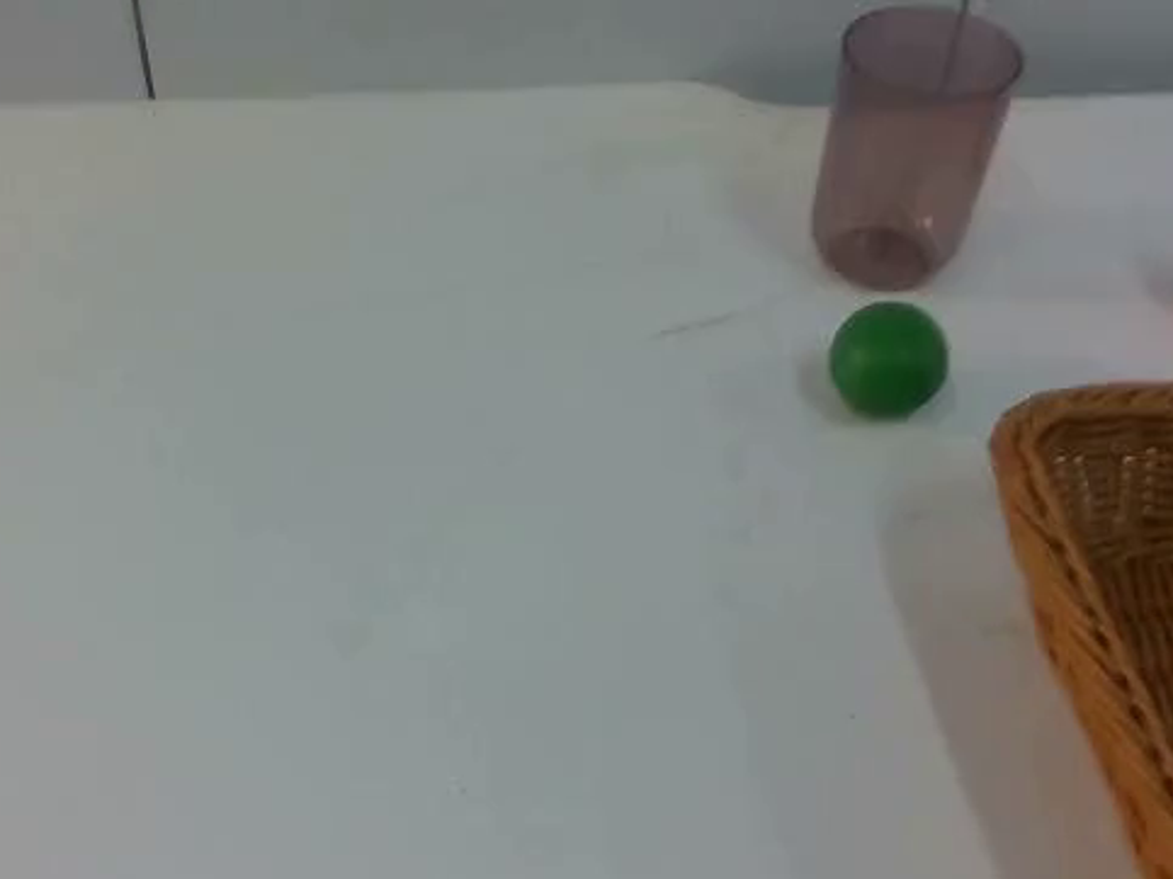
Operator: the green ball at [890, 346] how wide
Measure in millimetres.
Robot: 44 millimetres
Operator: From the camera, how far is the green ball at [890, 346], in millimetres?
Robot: 586 millimetres
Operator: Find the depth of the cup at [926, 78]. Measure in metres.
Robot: 0.638 metres
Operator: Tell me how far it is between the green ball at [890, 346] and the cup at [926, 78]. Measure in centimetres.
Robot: 13.6 centimetres
